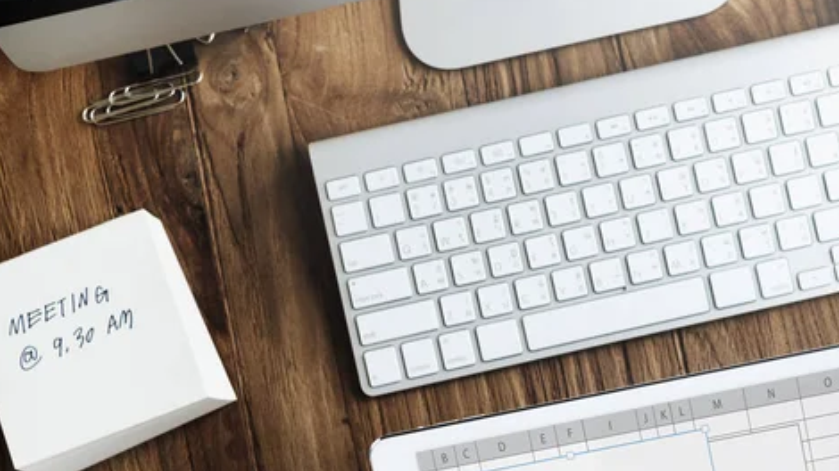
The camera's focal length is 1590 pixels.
Input: What's the distance from my viewpoint to the spacebar key @ (616, 314)?
Output: 785 millimetres.
Input: Estimate the distance between the camera and the white keyboard.
Output: 785 millimetres.
Input: Work out how far point (504, 259) is from the spacebar key @ (616, 314).
Output: 62 millimetres.
Input: Give me the depth of point (111, 259).
Output: 790 millimetres.
Input: Estimate the distance between the camera and point (609, 43).
Output: 820 millimetres.
Input: So how far away from us is point (504, 259) in this picture?
Output: 783 millimetres.
